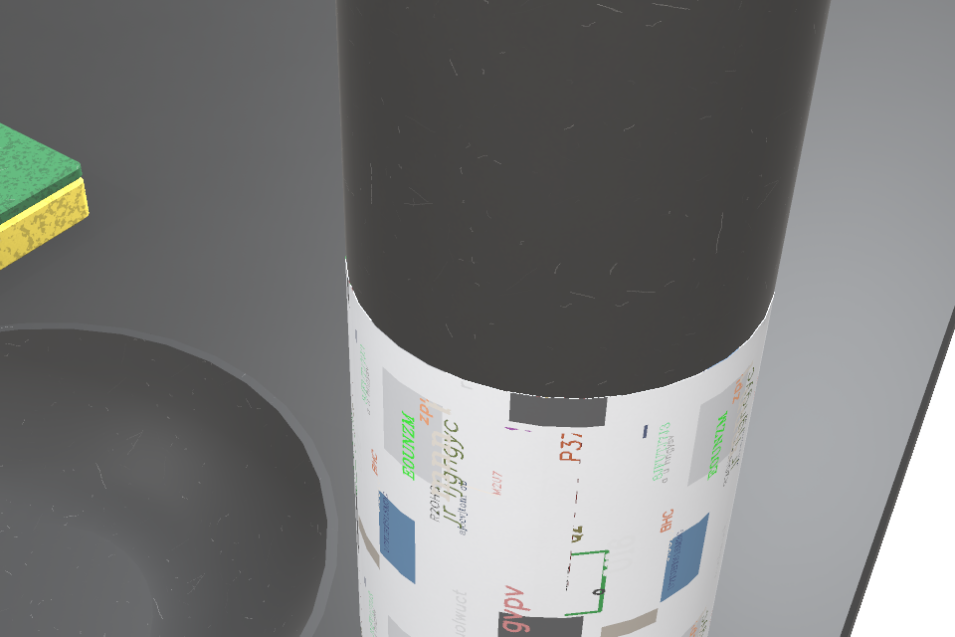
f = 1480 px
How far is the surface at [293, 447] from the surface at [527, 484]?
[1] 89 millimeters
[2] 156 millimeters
[2] 156 millimeters

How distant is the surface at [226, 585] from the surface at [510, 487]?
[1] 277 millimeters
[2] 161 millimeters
[2] 161 millimeters

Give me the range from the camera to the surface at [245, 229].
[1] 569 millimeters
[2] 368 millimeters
[1] 569 millimeters

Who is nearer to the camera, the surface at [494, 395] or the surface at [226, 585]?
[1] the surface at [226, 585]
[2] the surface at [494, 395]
[2] the surface at [494, 395]

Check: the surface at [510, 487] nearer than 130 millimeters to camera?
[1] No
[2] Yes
[1] No

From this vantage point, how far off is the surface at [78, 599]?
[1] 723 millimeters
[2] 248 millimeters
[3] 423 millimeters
[3] 423 millimeters

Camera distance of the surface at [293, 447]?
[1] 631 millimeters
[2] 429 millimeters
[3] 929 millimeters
[2] 429 millimeters

